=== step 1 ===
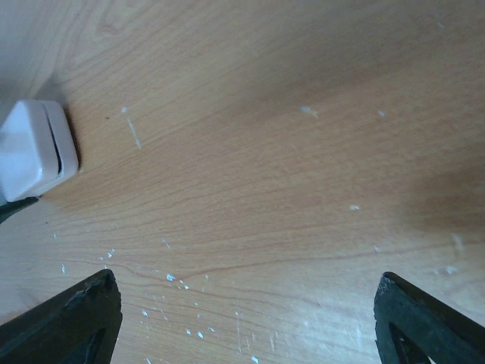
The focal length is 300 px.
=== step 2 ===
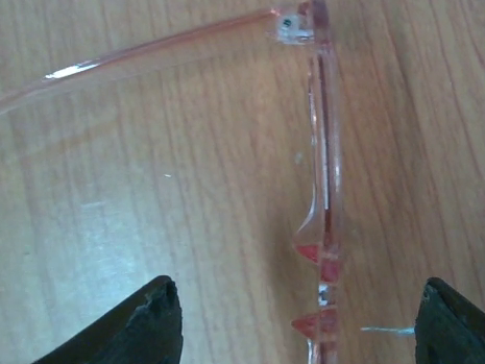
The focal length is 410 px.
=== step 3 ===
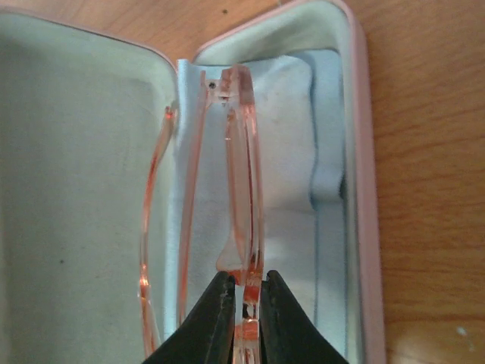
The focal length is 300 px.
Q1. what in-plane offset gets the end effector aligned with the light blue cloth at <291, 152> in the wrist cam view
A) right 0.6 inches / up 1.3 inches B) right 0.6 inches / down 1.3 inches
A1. A)

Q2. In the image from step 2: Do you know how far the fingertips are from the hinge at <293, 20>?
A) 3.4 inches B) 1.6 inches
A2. A)

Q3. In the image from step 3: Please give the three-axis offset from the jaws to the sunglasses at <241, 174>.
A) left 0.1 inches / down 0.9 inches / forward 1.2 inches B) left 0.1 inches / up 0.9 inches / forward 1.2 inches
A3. B)

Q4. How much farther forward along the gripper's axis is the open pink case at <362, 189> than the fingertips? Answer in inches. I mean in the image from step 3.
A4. 0.2 inches.

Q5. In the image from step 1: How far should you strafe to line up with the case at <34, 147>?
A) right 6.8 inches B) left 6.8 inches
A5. B)

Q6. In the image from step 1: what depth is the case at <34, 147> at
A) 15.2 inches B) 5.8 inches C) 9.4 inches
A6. C)

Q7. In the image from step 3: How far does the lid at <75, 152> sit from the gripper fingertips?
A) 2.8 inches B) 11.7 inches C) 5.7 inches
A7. A)

